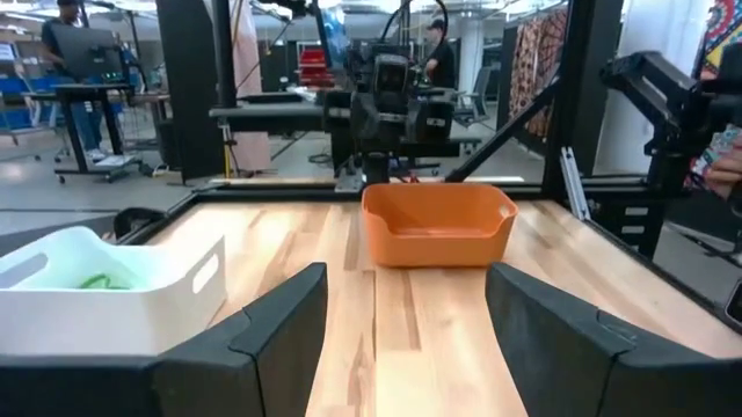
- Tell me how far into the scene the white basket at 63,319 sits, measured from the camera.
- 31.6 centimetres
- which direction should the robot hand go, and how much, to face the white basket at 63,319 straight on
- left 27.5 centimetres and down 13.8 centimetres
